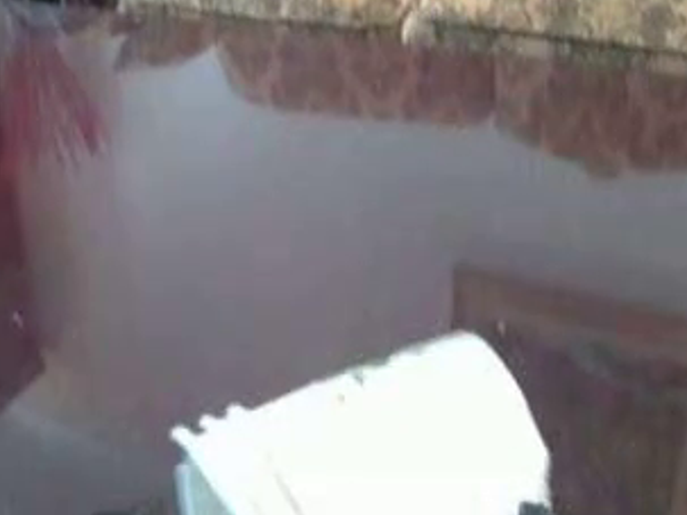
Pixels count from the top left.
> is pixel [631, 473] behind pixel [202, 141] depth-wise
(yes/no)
no
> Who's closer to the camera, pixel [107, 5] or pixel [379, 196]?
pixel [379, 196]
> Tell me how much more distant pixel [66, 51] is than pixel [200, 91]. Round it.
4 in
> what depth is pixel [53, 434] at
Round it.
12 in
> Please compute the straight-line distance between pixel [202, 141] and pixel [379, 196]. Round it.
6 in
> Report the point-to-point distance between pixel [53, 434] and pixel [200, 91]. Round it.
14 in
